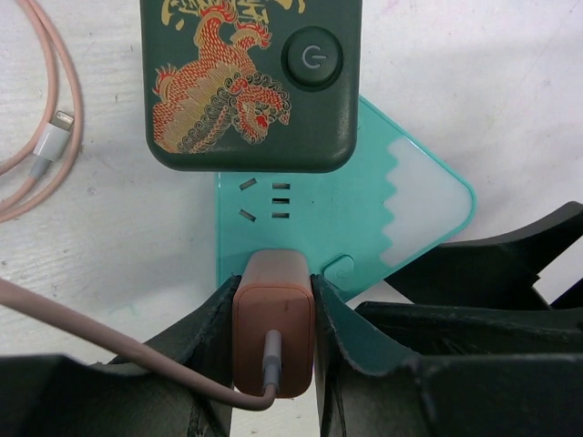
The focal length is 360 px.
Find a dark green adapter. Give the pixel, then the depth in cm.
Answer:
(250, 82), 8.8 cm

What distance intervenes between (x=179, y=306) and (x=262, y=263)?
0.08m

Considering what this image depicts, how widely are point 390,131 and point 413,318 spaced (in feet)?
0.25

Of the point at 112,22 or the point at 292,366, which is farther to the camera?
the point at 112,22

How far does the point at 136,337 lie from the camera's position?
7.27 inches

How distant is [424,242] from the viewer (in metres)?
0.16

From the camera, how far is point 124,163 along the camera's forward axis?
163 mm

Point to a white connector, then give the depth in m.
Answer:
[51,137], 0.149 m

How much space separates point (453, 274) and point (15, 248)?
221mm

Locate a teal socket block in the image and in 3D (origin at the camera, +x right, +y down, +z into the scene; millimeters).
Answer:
(319, 214), at (9, -3, 153)

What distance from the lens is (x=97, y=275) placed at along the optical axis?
0.17 m

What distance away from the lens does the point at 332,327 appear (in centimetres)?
9.2

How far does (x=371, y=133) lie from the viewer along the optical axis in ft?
0.48

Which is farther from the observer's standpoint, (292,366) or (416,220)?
(416,220)

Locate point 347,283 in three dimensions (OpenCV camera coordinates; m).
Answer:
(0.022, 0.028, 0.158)

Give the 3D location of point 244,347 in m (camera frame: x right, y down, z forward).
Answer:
(-0.017, 0.040, 0.113)

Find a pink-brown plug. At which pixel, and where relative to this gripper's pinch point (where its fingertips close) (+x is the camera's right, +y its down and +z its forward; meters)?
[273,319], offset (0.001, 0.007, -0.034)

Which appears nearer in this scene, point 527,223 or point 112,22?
point 112,22

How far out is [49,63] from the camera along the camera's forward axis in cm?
14.3

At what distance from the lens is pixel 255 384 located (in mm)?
113

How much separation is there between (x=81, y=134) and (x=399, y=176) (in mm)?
139
